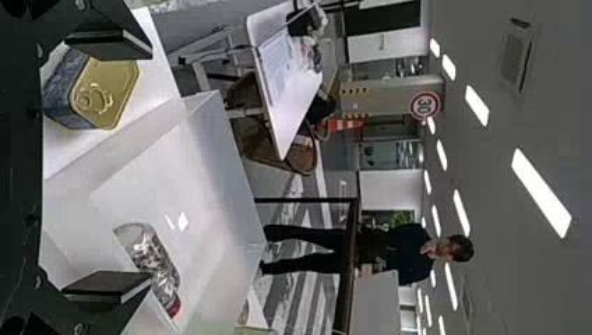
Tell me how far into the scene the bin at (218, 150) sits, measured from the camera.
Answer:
52.8 cm.
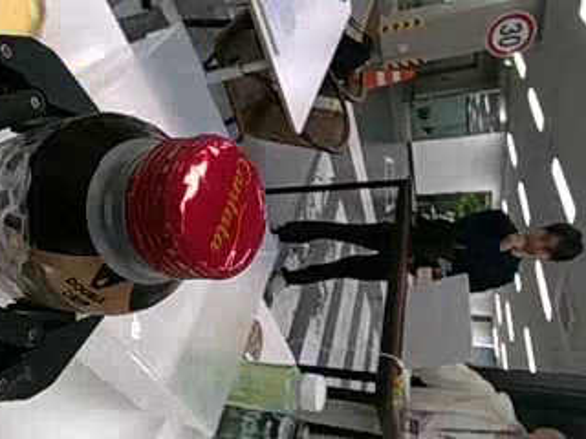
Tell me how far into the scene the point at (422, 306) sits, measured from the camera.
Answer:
148.3 cm.
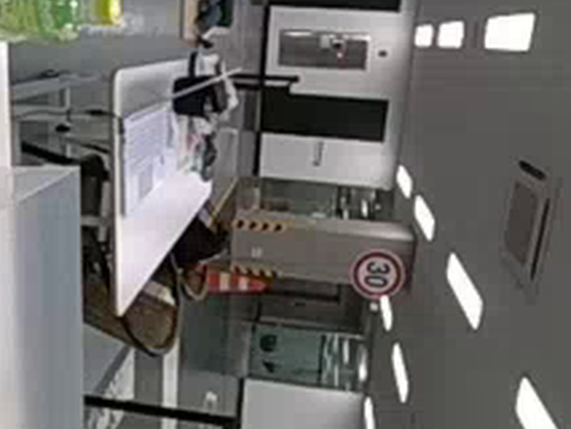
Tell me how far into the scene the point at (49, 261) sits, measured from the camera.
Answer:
60.8 cm.
